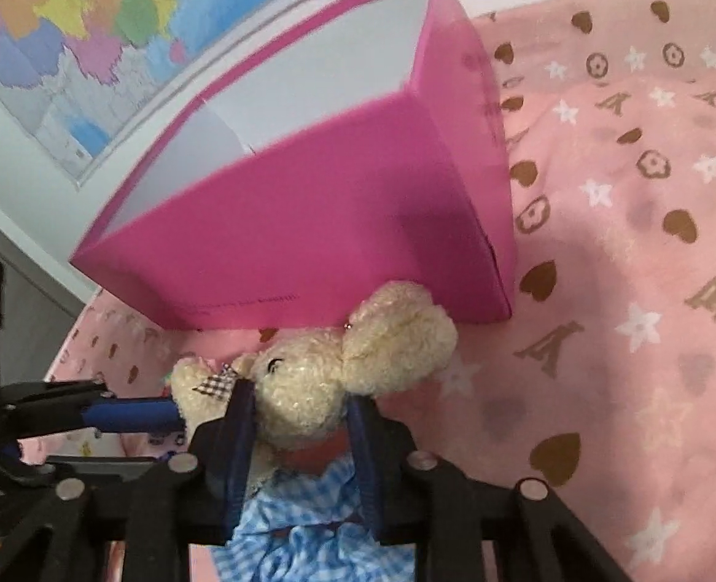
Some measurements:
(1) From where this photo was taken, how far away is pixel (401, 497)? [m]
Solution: Looking through the camera, pixel (401, 497) is about 0.072 meters away.
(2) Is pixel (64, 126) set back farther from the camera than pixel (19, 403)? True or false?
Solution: True
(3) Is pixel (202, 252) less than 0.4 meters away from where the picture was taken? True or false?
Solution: True
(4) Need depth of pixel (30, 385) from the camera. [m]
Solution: Pixel (30, 385) appears at a camera distance of 0.160 meters.
